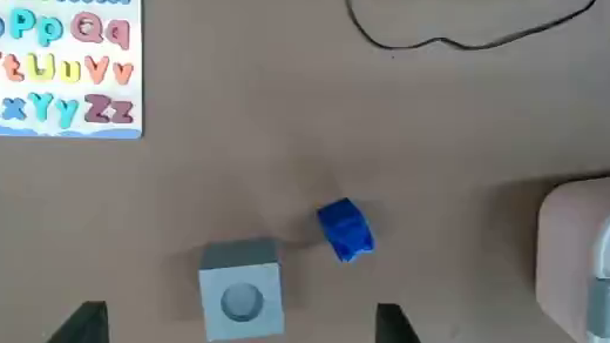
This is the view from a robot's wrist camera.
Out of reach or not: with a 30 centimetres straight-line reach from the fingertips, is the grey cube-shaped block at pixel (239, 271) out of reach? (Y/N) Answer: Y.
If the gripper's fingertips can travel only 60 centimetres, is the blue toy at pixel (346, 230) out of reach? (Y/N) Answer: N.
